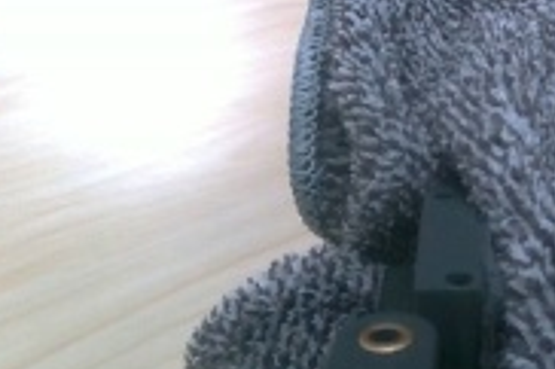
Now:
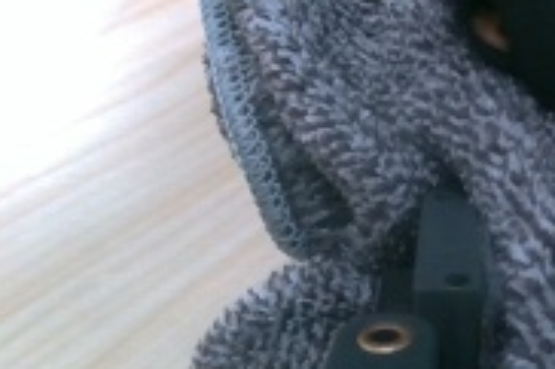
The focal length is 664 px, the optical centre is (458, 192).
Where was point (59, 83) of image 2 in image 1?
hidden
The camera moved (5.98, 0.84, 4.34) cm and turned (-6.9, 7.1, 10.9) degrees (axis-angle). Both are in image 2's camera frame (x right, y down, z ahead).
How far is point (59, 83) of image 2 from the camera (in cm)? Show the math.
Same point in image 1: hidden, so can't triangulate
Estimated depth: about 23.9 cm
